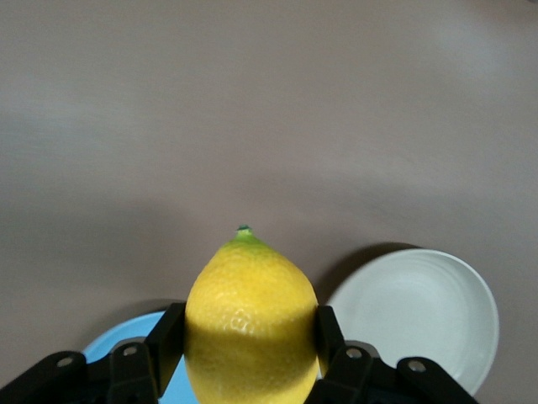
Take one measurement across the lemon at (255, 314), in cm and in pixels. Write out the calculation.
Actual span ≈ 5.9 cm
Opposite edges: (185, 314), (314, 314)
Span in pixels = 314 - 185 = 129 px
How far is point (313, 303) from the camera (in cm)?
15.5
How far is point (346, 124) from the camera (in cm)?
30.7
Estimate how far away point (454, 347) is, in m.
0.352
